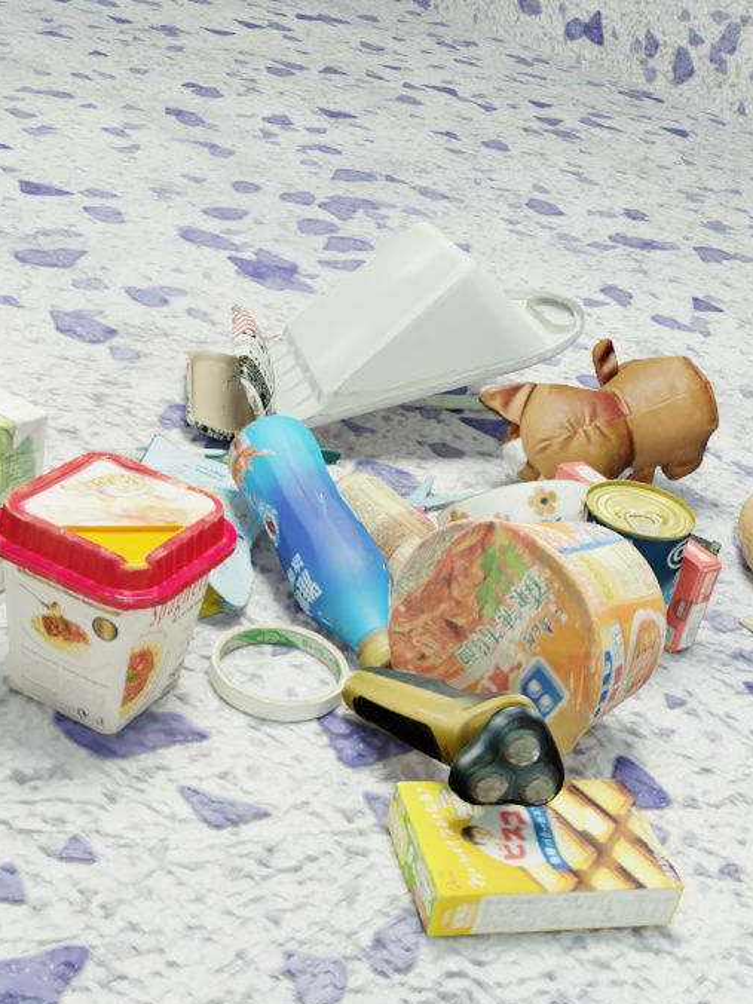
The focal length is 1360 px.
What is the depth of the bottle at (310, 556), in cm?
91.4
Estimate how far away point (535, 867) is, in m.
0.713
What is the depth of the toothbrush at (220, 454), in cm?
107.6
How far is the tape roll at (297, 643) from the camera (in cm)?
84.1
